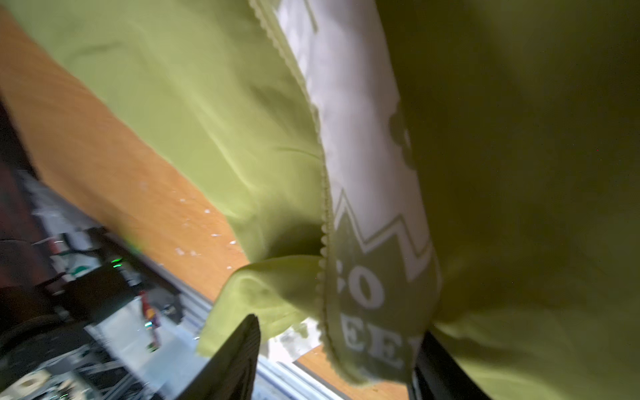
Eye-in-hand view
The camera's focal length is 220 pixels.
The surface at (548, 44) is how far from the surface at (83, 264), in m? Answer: Straight line: 0.589 m.
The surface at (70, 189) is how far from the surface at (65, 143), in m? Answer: Straight line: 0.095 m.
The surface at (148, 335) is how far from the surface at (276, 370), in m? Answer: Straight line: 0.224 m.
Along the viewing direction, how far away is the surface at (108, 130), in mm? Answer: The camera is 230 mm from the surface at (108, 130).
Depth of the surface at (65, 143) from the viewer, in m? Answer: I'd estimate 0.288 m.
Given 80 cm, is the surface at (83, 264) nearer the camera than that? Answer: Yes
